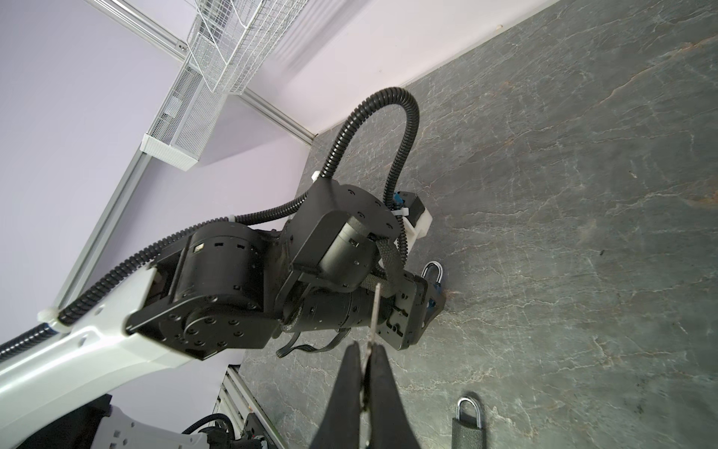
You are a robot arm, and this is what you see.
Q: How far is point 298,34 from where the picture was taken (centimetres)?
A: 57.6
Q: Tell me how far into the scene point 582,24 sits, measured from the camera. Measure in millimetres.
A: 325
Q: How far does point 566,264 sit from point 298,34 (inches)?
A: 25.5
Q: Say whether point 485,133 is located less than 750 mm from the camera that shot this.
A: yes
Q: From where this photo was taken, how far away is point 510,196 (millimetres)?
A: 315
